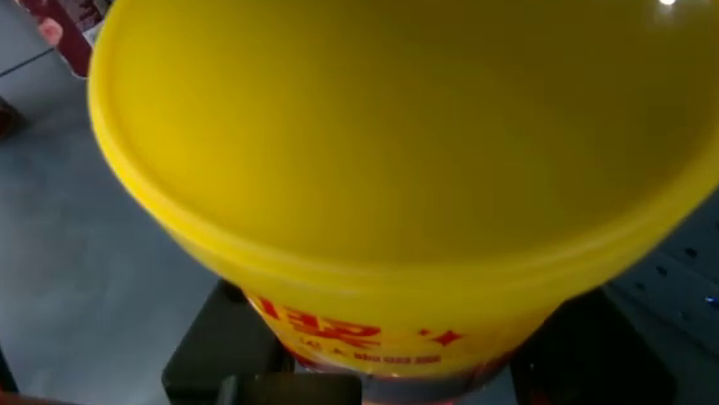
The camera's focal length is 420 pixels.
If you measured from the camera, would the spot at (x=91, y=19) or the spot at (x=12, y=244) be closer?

the spot at (x=12, y=244)

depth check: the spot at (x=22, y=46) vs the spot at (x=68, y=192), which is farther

the spot at (x=22, y=46)

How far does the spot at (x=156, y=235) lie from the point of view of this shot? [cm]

29.0cm

